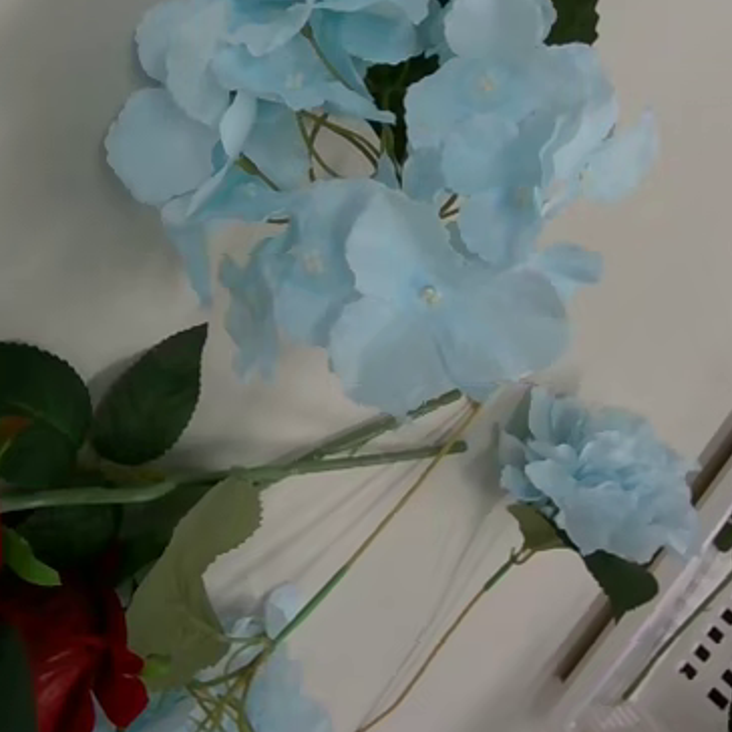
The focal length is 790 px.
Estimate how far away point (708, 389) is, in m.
0.627
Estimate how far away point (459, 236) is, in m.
0.226
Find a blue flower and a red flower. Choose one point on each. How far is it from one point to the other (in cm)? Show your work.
Blue flower: pixel (612, 481), depth ≈ 42.6 cm
Red flower: pixel (79, 638), depth ≈ 26.3 cm
Gap across the image ≈ 22.5 cm
Depth gap = 42.6 − 26.3 = 16.3 cm
Distance = √(gap across the image² + depth gap²) = √(22.5² + 16.3²) = 27.8 cm
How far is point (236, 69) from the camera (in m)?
0.208
